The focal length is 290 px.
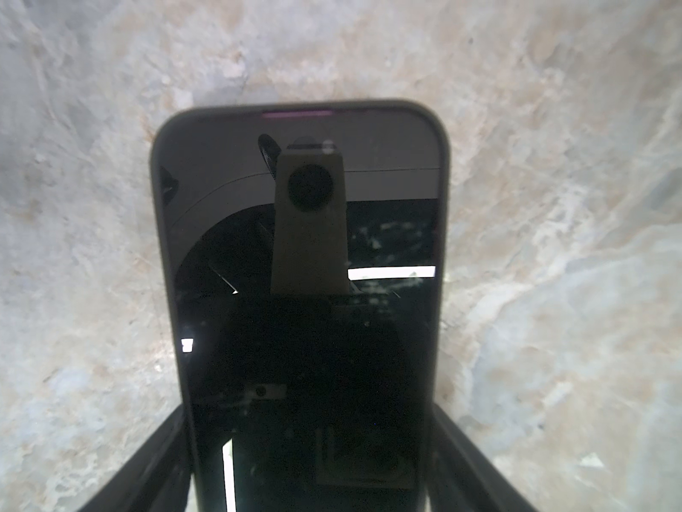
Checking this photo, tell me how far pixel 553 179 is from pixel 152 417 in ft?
0.470

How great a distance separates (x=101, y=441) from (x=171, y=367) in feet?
0.126

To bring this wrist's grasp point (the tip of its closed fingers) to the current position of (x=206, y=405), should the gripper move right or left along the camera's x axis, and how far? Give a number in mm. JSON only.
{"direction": "left", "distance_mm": 28}

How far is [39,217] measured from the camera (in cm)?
7.4

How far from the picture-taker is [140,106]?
0.073 meters

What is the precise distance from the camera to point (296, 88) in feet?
0.252

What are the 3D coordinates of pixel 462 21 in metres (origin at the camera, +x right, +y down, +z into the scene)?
(0.031, -0.057, 0.079)

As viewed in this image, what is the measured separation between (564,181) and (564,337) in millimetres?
46

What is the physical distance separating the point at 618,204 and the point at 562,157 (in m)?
0.022

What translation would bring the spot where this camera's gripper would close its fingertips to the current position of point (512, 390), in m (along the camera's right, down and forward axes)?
(0.069, -0.009, 0.009)

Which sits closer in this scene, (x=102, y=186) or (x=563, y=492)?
(x=102, y=186)

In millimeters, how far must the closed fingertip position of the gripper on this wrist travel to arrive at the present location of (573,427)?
92

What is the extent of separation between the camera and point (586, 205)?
3.64 inches

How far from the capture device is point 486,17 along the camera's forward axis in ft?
0.260

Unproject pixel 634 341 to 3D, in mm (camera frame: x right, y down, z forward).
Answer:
(92, 25, 103)

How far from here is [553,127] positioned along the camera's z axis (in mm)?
87

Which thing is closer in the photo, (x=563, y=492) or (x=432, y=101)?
(x=432, y=101)

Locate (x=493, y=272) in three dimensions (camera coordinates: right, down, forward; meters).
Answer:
(0.046, 0.005, 0.093)

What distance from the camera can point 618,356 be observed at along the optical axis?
10.4 centimetres

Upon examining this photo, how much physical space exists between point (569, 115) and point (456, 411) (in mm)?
90

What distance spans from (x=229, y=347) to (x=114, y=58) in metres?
0.080

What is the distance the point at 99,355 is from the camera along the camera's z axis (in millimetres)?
84

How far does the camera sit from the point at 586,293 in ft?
0.322

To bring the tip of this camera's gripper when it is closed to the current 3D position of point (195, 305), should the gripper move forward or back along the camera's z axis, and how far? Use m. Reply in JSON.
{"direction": "back", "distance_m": 0.018}

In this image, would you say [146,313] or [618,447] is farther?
[618,447]
